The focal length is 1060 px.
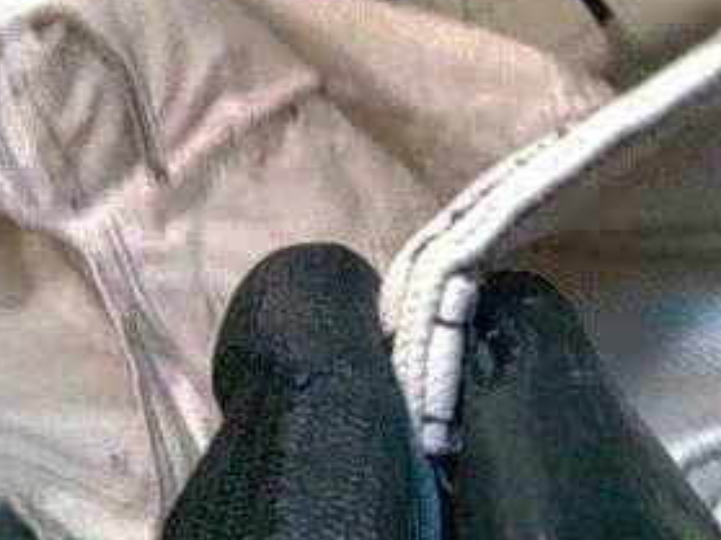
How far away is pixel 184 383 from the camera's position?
56.7 cm

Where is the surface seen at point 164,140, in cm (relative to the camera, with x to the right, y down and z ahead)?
(-10.6, -6.9, 55.7)

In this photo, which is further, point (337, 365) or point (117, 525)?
point (117, 525)

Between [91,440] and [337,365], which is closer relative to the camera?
[337,365]

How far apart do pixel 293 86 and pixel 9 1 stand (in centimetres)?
16.5

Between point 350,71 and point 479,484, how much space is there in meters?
0.552

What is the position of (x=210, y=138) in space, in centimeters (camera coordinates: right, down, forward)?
(-8.3, -7.2, 57.2)

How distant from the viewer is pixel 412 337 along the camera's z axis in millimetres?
78

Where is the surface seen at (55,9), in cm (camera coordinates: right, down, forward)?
(-15.4, -13.1, 51.5)

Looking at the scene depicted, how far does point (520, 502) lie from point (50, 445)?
0.527m

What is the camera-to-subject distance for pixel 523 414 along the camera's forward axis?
0.069 meters

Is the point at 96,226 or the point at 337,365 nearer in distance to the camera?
the point at 337,365

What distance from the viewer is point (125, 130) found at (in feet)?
1.783

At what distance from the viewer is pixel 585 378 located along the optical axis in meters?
0.072

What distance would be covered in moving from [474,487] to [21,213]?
0.483m

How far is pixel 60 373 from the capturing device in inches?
22.73

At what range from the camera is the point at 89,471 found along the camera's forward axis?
1.823ft

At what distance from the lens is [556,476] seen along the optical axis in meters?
0.065

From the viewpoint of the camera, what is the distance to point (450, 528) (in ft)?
0.233

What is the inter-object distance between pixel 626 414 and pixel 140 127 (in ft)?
1.652
